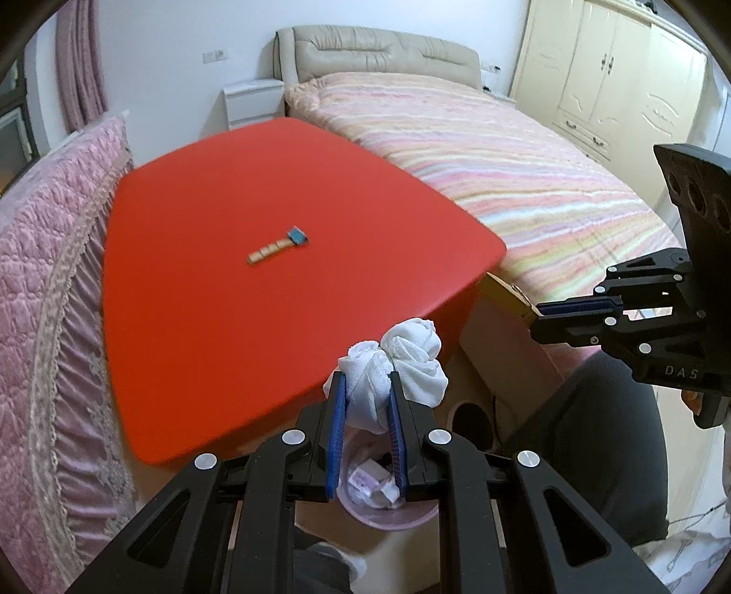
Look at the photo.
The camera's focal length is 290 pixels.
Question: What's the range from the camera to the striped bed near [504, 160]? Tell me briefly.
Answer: 78.4 centimeters, roughly.

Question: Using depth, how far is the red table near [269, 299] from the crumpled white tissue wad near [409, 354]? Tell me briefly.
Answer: My estimate is 19.6 centimeters.

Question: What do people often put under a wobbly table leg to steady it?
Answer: A folded piece of paper

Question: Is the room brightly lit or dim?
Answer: Bright

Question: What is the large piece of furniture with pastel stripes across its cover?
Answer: It is a bed with a padded headboard.

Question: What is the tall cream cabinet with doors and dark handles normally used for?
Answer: It is normally used for storing clothes and other belongings.

